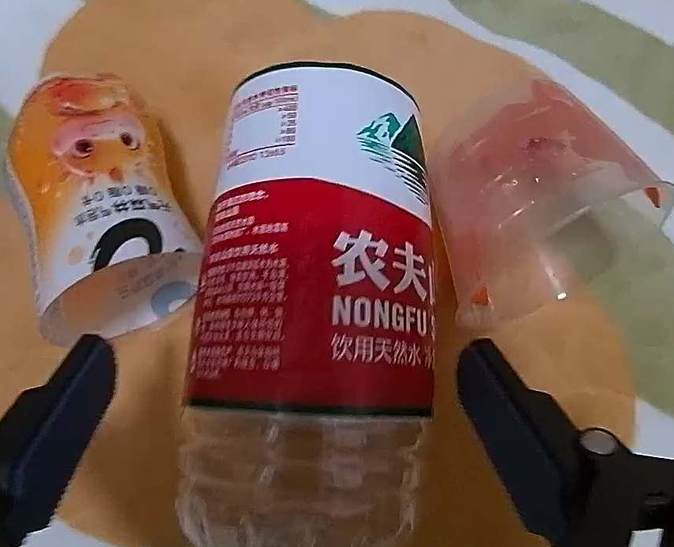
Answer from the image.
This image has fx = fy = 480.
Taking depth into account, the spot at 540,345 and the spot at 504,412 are 0.064 meters apart.
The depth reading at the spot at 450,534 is 0.126 meters.
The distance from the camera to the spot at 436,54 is 0.176 meters.
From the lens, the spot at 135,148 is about 0.128 meters away.
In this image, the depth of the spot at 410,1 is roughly 0.186 meters.
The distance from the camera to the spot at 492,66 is 0.175 meters.
